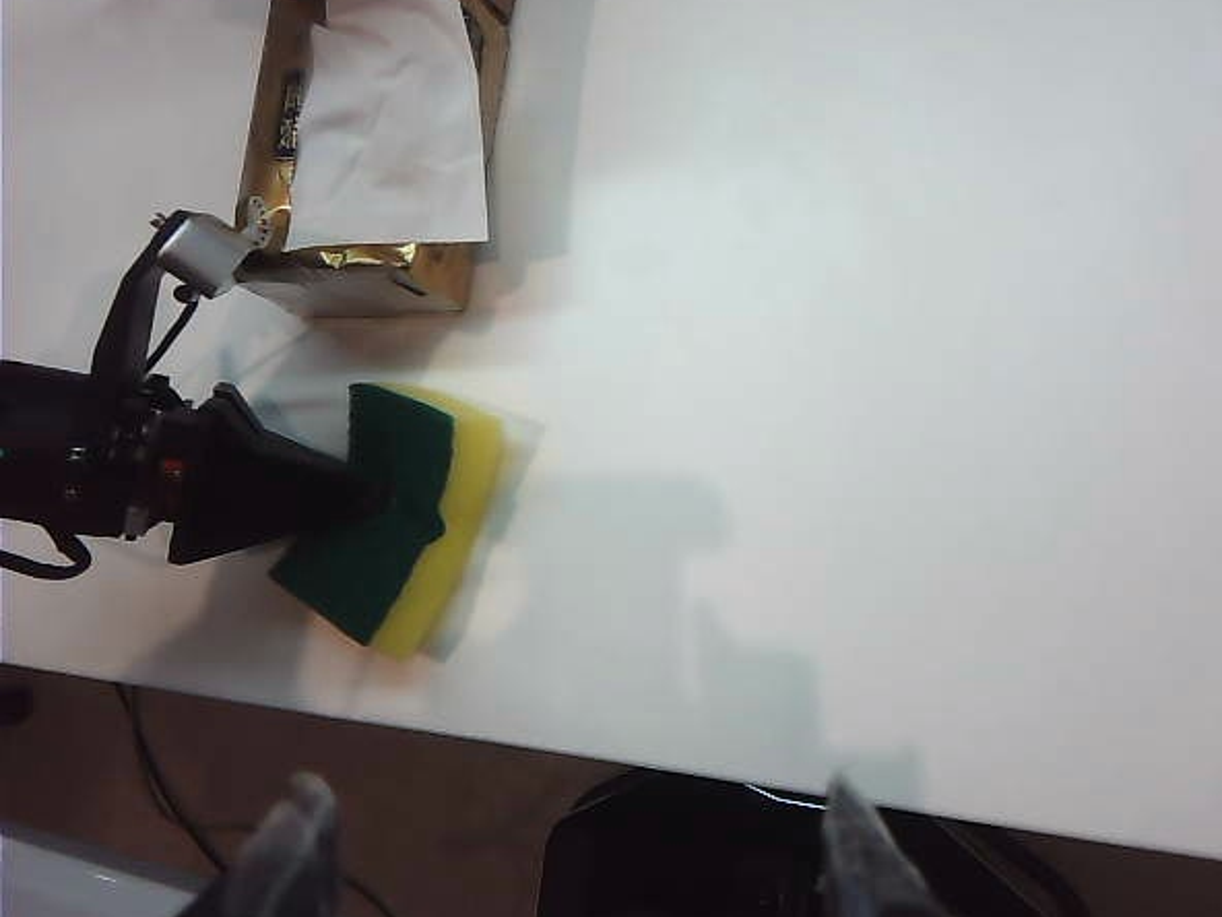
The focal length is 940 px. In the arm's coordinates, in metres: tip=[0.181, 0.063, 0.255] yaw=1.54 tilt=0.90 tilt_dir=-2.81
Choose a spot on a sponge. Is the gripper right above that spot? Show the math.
Sponge: pixel (405, 519)
Going straight down, the gripper lands at: (950, 734)
Error right in the image ≈ -0.206 m
Error up in the image ≈ 0.075 m
Image right, in the arm's axes = (cos(yaw), sin(yaw)) = (cos(1.54), sin(1.54)) = (0.031, 1.000)
Image up, in the arm's axes = (-sin(yaw), cos(yaw)) = (-1.000, 0.031)
Move = error right × image right + error up × image up = -0.206 × (0.031, 1.000) + 0.075 × (-1.000, 0.031) = (-0.081, -0.204) m
Goal = tip + move = (0.181, 0.063) + (-0.081, -0.204) = (0.100, -0.141) m
Length of the move = √((-0.081)² + (-0.204)²) = 0.219 m
Lined up (within 0.02 m)? 0.219 ≥ 0.02, so no
